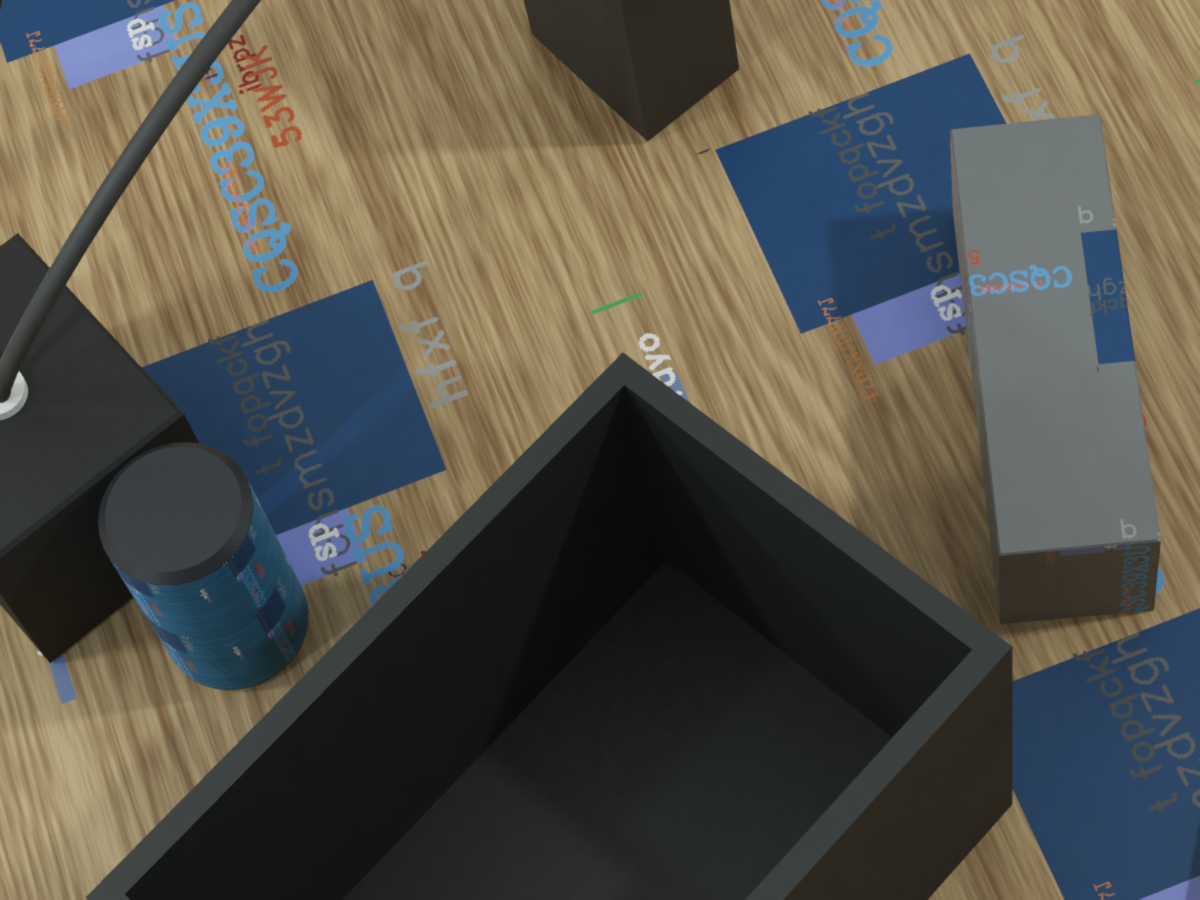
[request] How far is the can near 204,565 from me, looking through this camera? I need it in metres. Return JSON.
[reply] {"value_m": 1.26}
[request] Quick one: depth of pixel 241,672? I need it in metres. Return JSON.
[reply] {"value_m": 1.35}
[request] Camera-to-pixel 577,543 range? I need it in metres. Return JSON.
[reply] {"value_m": 1.28}
